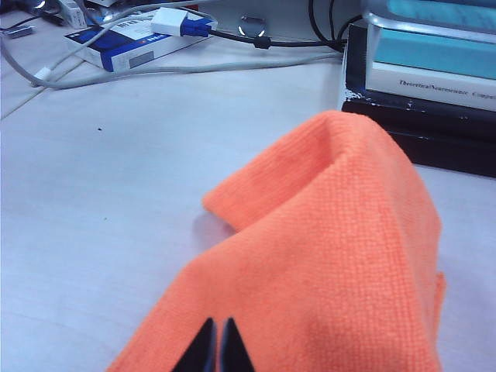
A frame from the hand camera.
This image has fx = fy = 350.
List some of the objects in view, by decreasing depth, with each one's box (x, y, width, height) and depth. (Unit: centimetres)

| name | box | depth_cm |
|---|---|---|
| black cable | [208, 30, 135, 20] | 49.6 |
| white cable adapter | [151, 8, 37, 28] | 47.5 |
| white and blue box | [65, 13, 152, 59] | 44.7 |
| gray cable | [0, 60, 84, 60] | 38.9 |
| black box | [341, 25, 155, 152] | 31.9 |
| white book | [366, 60, 130, 52] | 31.3 |
| teal book | [371, 0, 125, 80] | 30.8 |
| orange cloth | [108, 112, 337, 260] | 13.2 |

